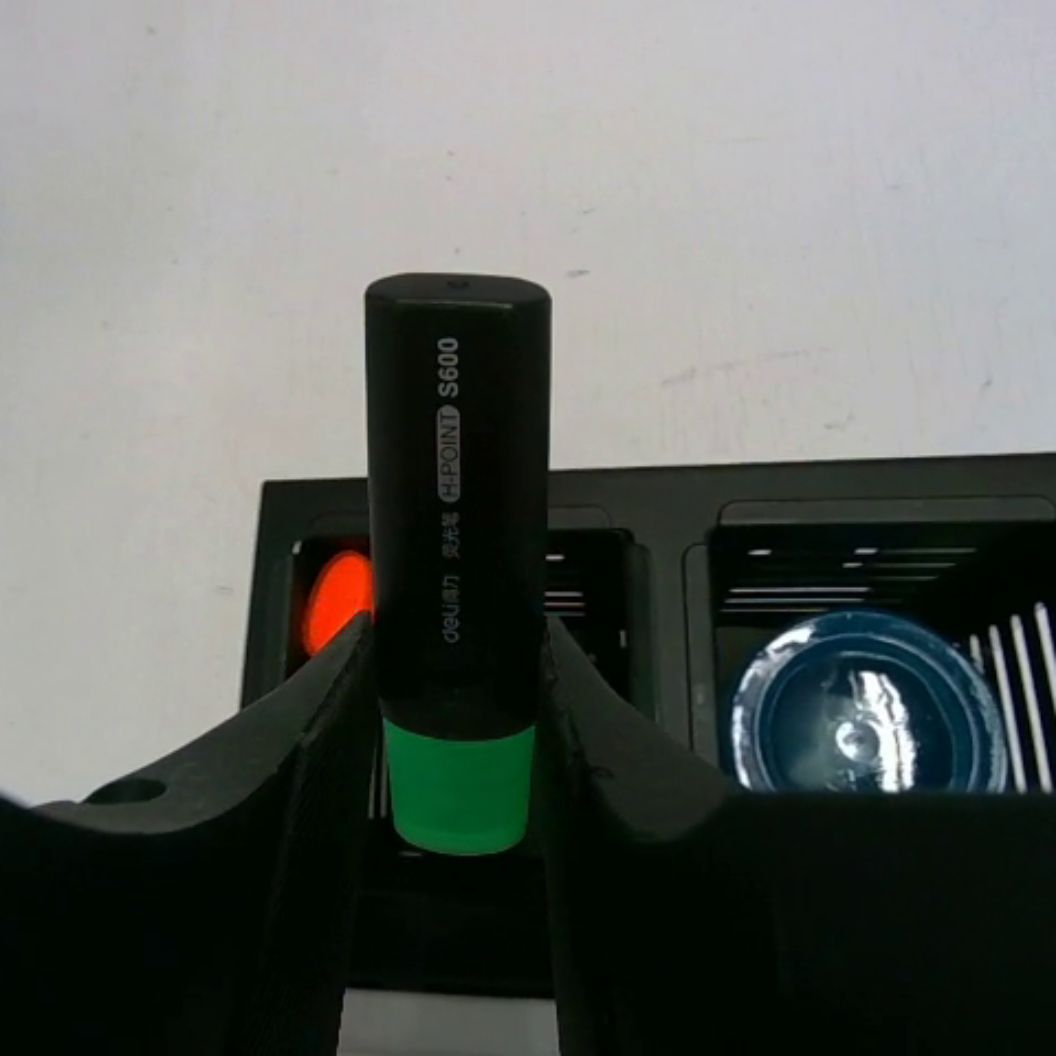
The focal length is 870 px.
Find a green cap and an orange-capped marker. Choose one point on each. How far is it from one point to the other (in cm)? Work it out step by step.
Green cap: pixel (458, 790), depth ≈ 14.5 cm
Orange-capped marker: pixel (342, 592), depth ≈ 19.6 cm
Offset across the image ≈ 4.2 cm
Depth offset = 19.6 - 14.5 = 5.1 cm
Total distance = sqrt(offset across the image^2 + depth offset^2) = sqrt(4.2^2 + 5.1^2) = 6.6 cm
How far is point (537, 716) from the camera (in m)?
0.14
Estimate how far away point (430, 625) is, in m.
0.13
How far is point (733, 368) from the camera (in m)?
0.34
